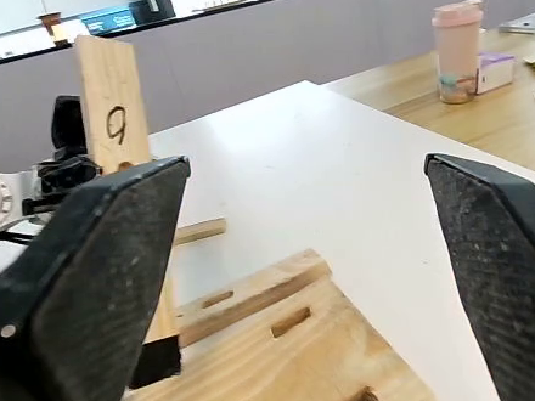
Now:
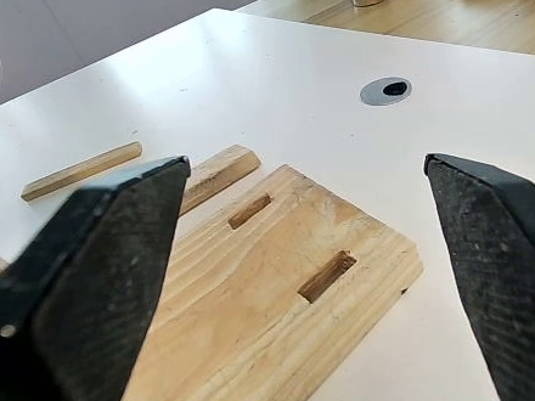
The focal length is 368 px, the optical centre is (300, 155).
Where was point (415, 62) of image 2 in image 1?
hidden
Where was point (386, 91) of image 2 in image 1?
hidden
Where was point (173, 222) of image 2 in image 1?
on the gripper
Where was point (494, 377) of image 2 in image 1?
on the gripper
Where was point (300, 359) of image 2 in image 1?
out of view
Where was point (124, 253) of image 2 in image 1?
on the gripper
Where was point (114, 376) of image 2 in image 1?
on the gripper
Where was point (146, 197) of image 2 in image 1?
on the gripper
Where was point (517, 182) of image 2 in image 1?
on the gripper
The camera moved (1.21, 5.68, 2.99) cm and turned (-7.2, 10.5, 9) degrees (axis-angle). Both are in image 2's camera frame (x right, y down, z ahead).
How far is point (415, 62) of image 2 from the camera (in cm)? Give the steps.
Match in image 1: hidden, so can't triangulate
Depth ≈ 41.8 cm
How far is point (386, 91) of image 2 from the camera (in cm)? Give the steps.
Match in image 1: hidden, so can't triangulate
Depth ≈ 39.0 cm
